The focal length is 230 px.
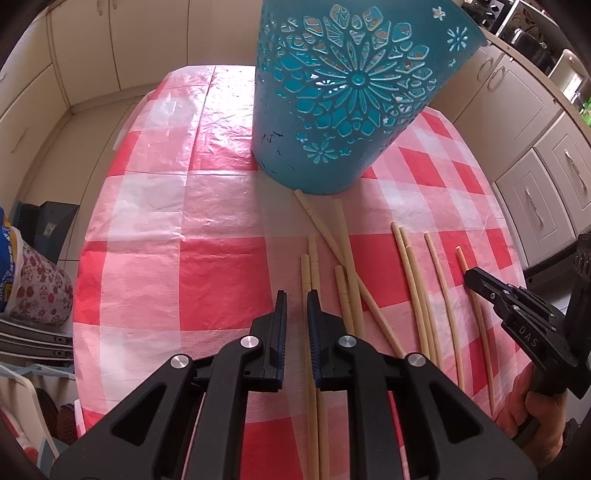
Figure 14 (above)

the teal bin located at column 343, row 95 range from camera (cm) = 9
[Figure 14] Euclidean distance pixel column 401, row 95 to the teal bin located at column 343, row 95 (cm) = 3
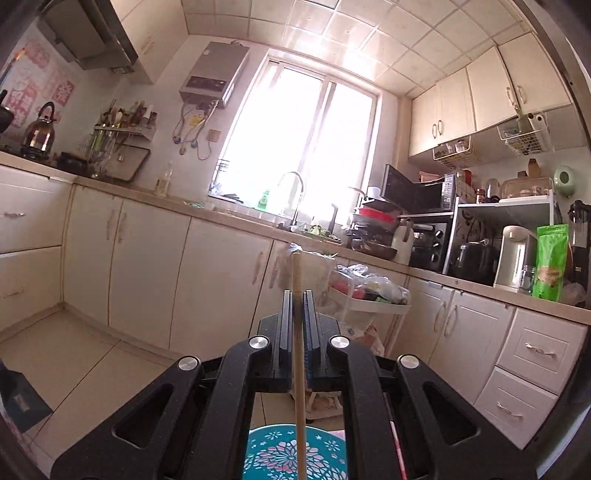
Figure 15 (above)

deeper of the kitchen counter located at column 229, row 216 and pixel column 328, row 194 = pixel column 328, row 194
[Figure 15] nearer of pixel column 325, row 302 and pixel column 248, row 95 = pixel column 325, row 302
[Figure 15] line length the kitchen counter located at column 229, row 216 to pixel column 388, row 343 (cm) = 94
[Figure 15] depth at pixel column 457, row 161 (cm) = 120
